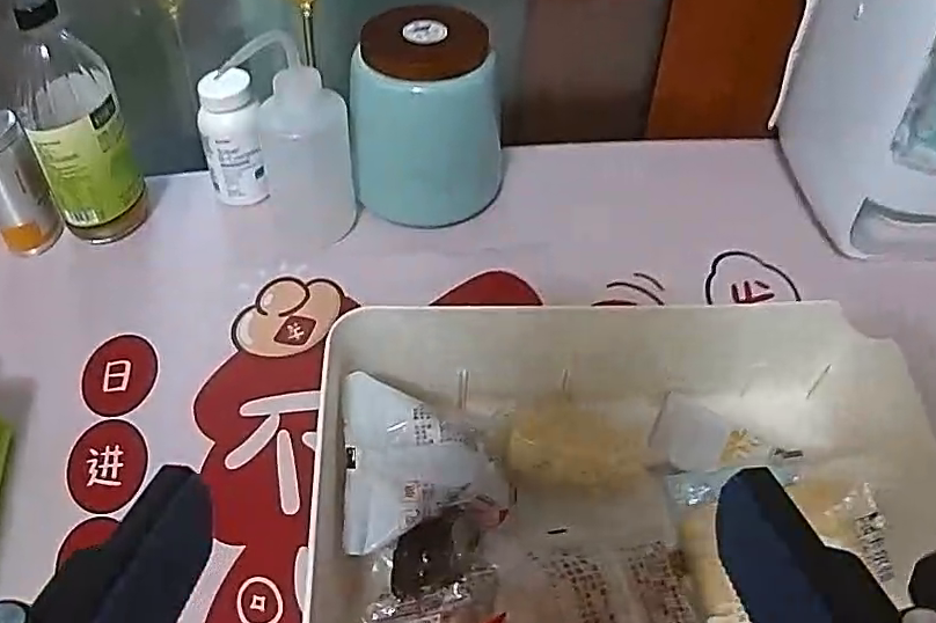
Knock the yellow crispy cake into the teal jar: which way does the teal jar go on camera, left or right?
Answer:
left
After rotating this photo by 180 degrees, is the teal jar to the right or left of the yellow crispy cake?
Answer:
right
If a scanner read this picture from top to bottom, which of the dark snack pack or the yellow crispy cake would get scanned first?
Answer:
the yellow crispy cake
